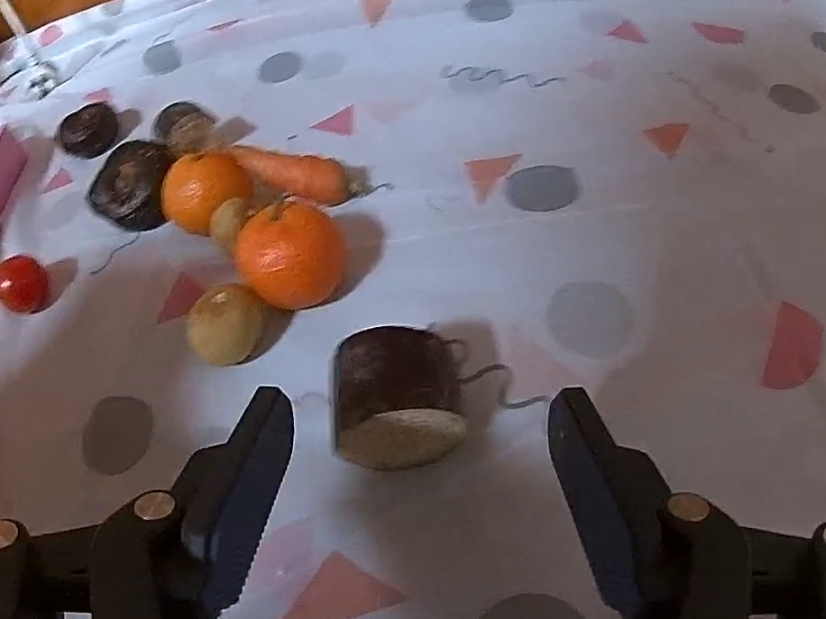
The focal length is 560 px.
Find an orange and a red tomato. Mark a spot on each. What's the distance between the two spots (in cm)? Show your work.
Orange: pixel (288, 248), depth ≈ 18.3 cm
Red tomato: pixel (17, 280), depth ≈ 20.6 cm
Offset in the image plane ≈ 14.1 cm
Depth offset = 20.6 - 18.3 = 2.3 cm
Straight-line distance = √(offset in the image plane² + depth offset²) = √(14.1² + 2.3²) = 14.3 cm
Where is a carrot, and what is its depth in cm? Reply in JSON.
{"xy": [318, 178], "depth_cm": 22.9}
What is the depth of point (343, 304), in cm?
19.8
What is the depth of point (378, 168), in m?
0.253
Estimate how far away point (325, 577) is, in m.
0.127
